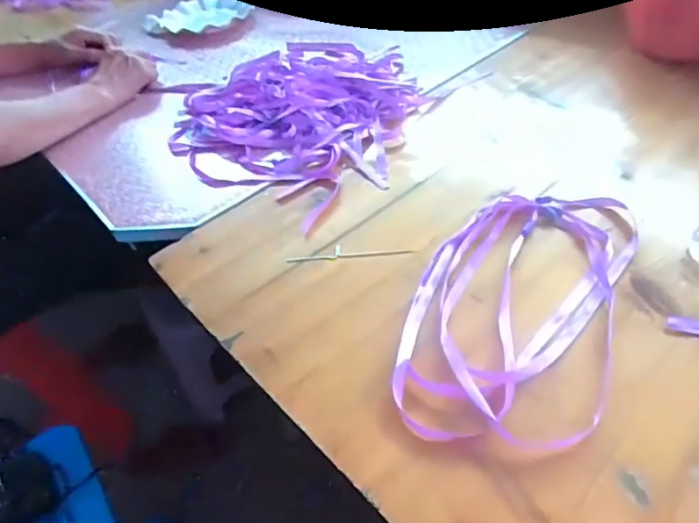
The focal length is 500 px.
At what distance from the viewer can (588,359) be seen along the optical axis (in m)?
0.374

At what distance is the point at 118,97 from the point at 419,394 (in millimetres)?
661

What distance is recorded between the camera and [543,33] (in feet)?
2.654

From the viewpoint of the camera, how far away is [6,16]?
1.347 m

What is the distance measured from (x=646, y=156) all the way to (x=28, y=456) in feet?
2.890

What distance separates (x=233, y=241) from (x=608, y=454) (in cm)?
37.4

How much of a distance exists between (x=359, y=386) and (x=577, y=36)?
0.698 m

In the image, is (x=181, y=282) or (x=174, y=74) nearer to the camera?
(x=181, y=282)

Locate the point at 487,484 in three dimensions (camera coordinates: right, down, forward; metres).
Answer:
(0.087, 0.141, 0.317)

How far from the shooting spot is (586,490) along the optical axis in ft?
1.010

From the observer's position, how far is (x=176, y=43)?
3.108ft

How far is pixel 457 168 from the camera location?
574 millimetres

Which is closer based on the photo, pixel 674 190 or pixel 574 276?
pixel 574 276

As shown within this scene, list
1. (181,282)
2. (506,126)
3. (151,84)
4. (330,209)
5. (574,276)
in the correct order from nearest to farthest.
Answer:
(574,276) → (181,282) → (330,209) → (506,126) → (151,84)

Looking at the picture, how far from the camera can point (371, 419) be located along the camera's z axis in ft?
1.167

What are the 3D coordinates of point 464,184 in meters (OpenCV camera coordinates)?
(0.127, -0.085, 0.554)

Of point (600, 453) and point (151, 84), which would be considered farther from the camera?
point (151, 84)

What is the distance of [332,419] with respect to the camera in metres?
0.361

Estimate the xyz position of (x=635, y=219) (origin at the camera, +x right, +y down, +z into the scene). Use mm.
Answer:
(268, -39, 472)

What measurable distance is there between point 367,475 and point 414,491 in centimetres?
3.2

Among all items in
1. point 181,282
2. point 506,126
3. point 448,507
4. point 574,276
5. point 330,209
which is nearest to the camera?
point 448,507

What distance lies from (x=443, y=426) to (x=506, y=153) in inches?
14.44

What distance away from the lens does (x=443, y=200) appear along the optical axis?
53.7cm
